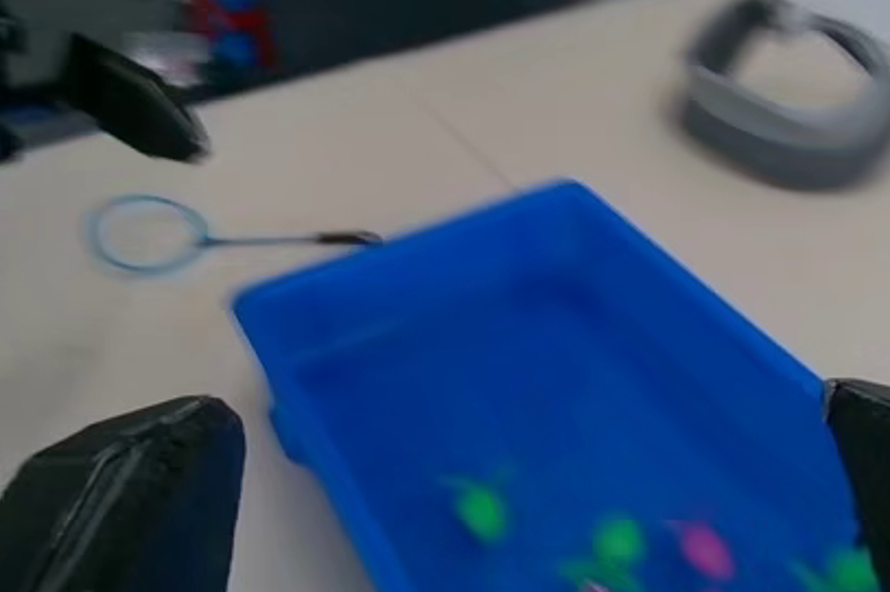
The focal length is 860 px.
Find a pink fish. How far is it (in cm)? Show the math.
Location: (703, 547)
Edge pixels: (682, 522), (729, 580)
Span in the image = √((729 - 682)² + (580 - 522)²) = 75 px
True span ≈ 2.9 cm
Depth = focal length · true span / span in the image = 860 · 2.9 / 75 = 33.3 cm
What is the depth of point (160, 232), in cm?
57.2
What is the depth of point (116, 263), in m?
0.546
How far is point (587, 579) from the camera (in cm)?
33.4
